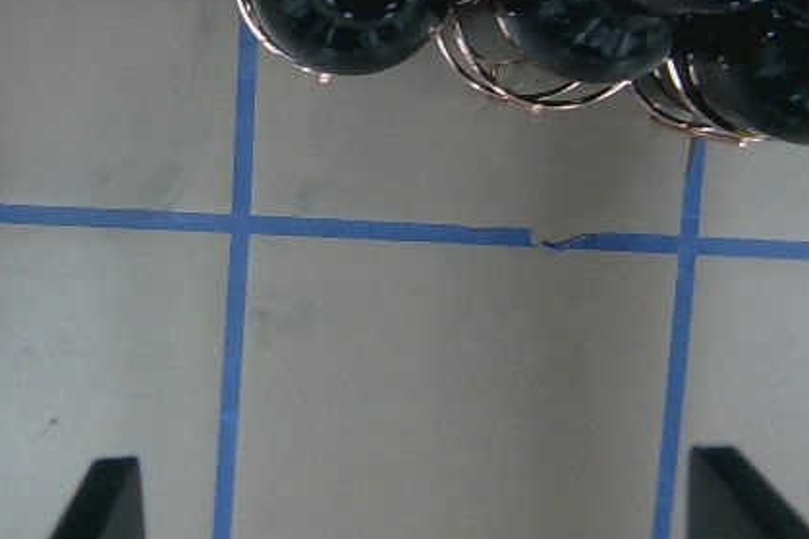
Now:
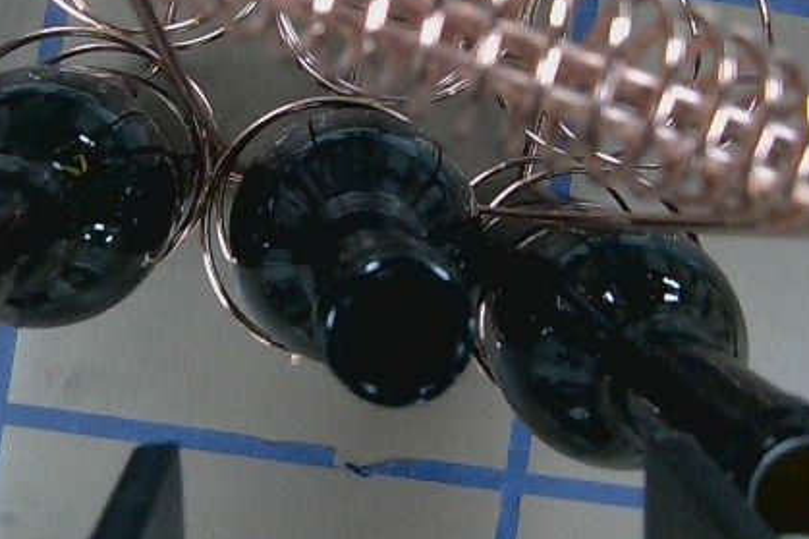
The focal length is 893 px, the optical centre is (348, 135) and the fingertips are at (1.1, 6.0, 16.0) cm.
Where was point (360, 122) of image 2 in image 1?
out of view
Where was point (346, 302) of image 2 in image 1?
out of view
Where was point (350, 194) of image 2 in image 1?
out of view
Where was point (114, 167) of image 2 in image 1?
out of view
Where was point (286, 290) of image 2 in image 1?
[560, 22]
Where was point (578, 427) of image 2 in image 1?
[795, 110]
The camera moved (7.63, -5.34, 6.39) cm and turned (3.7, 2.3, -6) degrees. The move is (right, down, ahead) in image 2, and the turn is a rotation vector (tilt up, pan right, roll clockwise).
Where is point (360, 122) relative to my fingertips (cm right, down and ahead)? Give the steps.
Same point in image 1: out of view, so can't triangulate
Estimated depth ≈ 24.6 cm
Right of the camera = (x − centre x) × depth / focal length = (360 − 348) × 24.6 / 893 = 0.3 cm
Down from the camera = (y − centre y) × depth / focal length = (122 − 135) × 24.6 / 893 = -0.4 cm
Offset = (right, down, depth) − fingertips = (0.3, -0.4, 24.6) − (1.1, 6.0, 16.0) = (-0.8, -6.4, 8.6) cm
Would the fingertips close on that exact spot? no
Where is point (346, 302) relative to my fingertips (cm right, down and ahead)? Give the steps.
Same point in image 1: out of view, so can't triangulate
Estimated depth ≈ 15.2 cm
Right of the camera = (x − centre x) × depth / focal length = (346 − 348) × 15.2 / 893 = 0.0 cm
Down from the camera = (y − centre y) × depth / focal length = (302 − 135) × 15.2 / 893 = 2.8 cm
Offset = (right, down, depth) − fingertips = (0.0, 2.8, 15.2) − (1.1, 6.0, 16.0) = (-1.1, -3.2, -0.8) cm
Would the fingertips close on that exact spot? no
